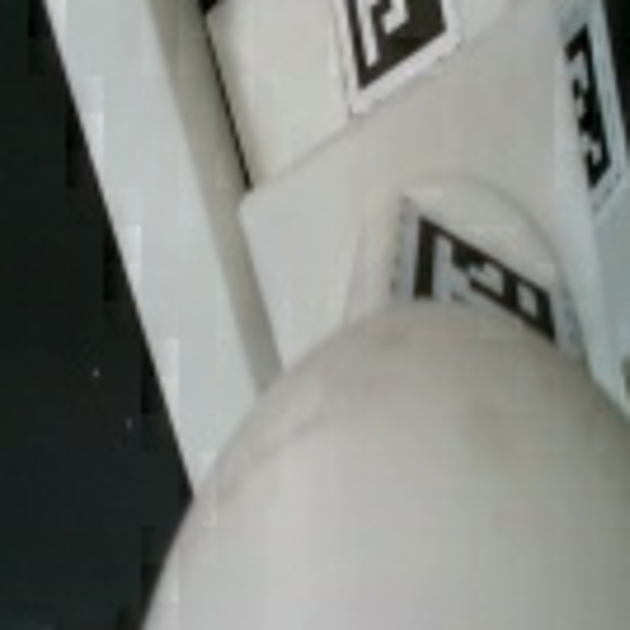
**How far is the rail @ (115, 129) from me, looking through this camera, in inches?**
6.3 in

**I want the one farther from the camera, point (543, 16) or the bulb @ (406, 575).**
point (543, 16)

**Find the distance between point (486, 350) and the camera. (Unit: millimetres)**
66 mm

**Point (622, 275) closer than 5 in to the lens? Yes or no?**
no

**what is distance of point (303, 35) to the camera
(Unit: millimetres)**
173 mm

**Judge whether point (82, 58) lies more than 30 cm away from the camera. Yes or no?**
no

